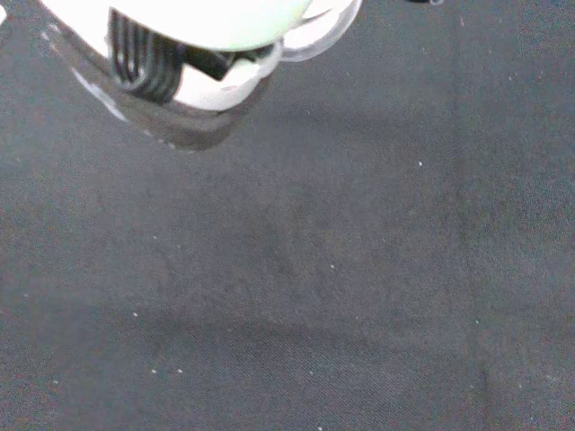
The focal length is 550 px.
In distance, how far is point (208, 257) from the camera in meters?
0.24

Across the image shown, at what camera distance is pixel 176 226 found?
0.810ft

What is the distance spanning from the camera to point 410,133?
0.891ft

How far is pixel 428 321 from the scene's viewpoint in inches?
8.30

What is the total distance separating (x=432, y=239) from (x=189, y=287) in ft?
0.34

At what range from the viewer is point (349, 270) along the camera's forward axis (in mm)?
227

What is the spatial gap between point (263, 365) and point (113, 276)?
3.03 inches

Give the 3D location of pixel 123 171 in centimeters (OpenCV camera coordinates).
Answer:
(-8.1, -2.2, 26.9)

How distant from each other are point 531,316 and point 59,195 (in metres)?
0.21

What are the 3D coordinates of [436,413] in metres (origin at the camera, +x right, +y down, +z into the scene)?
(0.050, 0.068, 0.191)

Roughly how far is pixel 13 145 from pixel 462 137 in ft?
0.74

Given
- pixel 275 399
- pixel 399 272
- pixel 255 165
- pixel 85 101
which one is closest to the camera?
pixel 275 399

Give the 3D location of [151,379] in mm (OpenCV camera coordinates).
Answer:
(-52, 61, 206)

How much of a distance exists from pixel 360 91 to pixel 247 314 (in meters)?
0.14

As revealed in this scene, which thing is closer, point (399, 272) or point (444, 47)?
point (399, 272)

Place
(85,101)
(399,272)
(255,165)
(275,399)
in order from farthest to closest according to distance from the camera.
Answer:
(85,101)
(255,165)
(399,272)
(275,399)

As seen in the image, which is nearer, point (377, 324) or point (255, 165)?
point (377, 324)

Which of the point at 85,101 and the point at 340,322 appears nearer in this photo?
the point at 340,322

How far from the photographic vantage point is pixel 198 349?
8.31 inches

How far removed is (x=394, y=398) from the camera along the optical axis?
19.5 cm

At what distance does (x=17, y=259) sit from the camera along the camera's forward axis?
0.796ft

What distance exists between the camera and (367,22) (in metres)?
0.33
